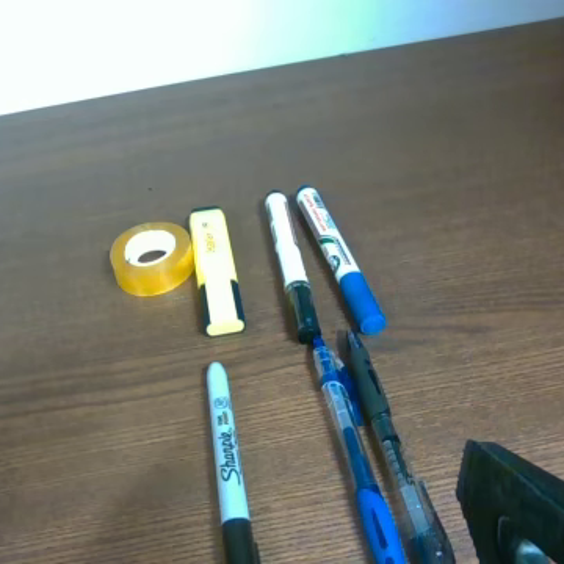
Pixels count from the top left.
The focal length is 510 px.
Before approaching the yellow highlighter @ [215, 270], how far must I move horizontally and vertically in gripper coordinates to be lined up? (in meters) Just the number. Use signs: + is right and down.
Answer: (-0.003, 0.057)
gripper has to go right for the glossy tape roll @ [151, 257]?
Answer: no
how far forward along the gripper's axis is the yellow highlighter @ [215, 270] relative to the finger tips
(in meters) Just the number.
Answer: 0.224
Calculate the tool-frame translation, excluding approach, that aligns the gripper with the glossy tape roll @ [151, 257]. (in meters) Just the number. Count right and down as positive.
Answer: (-0.047, 0.058)
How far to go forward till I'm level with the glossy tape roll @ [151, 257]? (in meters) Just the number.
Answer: 0.249
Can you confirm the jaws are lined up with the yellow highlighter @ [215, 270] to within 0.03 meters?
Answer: no
